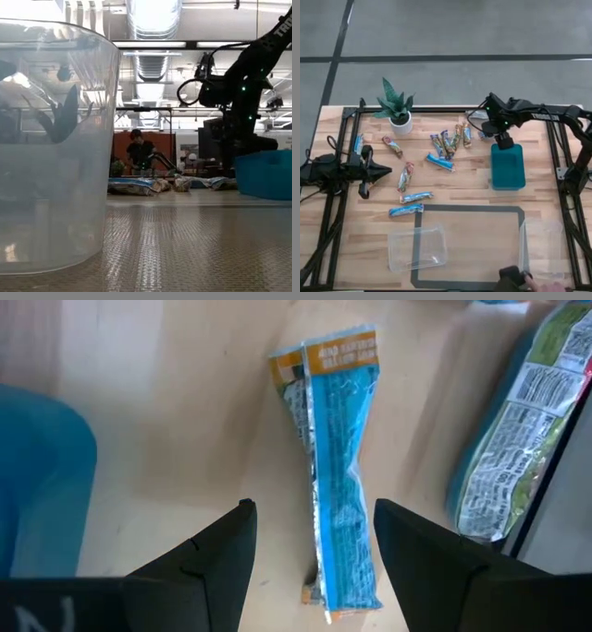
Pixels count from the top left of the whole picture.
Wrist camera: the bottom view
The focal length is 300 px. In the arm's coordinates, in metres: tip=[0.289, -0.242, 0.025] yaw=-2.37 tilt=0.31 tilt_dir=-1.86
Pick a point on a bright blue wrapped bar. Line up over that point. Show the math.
Bright blue wrapped bar: pixel (336, 475)
Going straight down, the gripper lands at: (313, 507)
Offset right in the picture ≈ 0.008 m
Offset up in the picture ≈ 0.013 m
Picture right, in the arm's axes = (cos(yaw), sin(yaw)) = (cos(-2.37), sin(-2.37)) = (-0.717, -0.697)
Picture up, in the arm's axes = (-sin(yaw), cos(yaw)) = (0.697, -0.717)
Move = offset right * picture right + offset up * picture up = 0.008 * (-0.717, -0.697) + 0.013 * (0.697, -0.717) = (0.003, -0.015) m
Target = tip + move = (0.289, -0.242) + (0.003, -0.015) = (0.292, -0.257) m
Distance to move = sqrt(0.003^2 + (-0.015)^2) = 0.015 m
Lined up before moving (within 0.02 m)? 0.015 < 0.02, so yes
